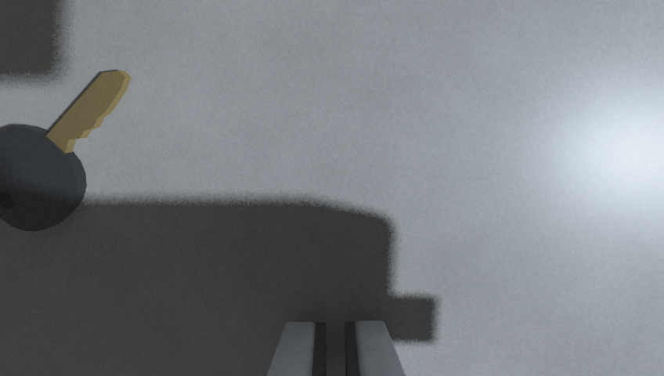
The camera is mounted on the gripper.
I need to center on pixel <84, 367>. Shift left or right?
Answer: The answer is left.
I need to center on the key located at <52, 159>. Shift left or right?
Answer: The answer is left.
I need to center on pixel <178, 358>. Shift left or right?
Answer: The answer is left.
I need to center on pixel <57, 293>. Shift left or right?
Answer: The answer is left.
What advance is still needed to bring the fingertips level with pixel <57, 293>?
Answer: 0.006 m more.
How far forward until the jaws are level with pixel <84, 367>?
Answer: Pixel <84, 367>: 0.006 m.
